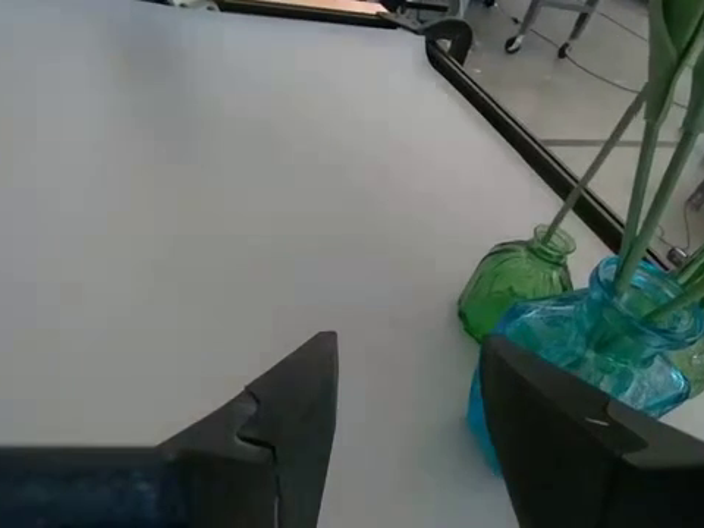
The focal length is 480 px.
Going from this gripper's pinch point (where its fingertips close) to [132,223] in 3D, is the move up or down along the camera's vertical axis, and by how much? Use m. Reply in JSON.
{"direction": "up", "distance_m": 0.046}

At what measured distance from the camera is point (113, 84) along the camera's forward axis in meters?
0.43

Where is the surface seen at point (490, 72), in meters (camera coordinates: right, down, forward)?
(0.964, -1.328, 3.242)

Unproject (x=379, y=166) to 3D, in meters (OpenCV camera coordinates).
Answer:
(0.026, -0.090, 0.438)

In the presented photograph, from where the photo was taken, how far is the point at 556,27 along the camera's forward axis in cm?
397.6

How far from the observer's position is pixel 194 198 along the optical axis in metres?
0.35

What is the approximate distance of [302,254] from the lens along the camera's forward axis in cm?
33.5

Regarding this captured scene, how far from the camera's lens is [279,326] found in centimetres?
28.9

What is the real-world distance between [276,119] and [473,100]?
270 millimetres

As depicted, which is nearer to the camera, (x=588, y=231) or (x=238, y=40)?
(x=588, y=231)

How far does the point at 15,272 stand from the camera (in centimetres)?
27.3

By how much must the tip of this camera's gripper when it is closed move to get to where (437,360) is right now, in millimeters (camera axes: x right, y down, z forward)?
(41, 42, 190)

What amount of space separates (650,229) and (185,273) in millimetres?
252

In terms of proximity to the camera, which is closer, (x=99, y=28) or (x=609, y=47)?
(x=99, y=28)

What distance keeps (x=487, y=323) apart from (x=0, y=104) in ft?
1.31

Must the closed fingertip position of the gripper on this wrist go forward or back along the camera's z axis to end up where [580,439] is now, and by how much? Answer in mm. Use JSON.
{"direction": "back", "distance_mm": 44}

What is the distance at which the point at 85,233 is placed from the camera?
0.30m

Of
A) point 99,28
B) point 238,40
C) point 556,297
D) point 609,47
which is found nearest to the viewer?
point 556,297

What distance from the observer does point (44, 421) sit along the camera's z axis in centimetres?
22.2

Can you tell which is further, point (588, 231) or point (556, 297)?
point (588, 231)

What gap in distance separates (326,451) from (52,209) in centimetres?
30.2

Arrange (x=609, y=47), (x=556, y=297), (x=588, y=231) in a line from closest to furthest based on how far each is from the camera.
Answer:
1. (x=556, y=297)
2. (x=588, y=231)
3. (x=609, y=47)

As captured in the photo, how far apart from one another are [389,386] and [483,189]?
0.25 m

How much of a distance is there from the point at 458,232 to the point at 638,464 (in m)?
0.35

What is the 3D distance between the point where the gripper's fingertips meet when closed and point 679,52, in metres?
0.12

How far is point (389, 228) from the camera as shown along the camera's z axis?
37.9 centimetres

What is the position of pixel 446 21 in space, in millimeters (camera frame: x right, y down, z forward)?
(136, -349, 673)
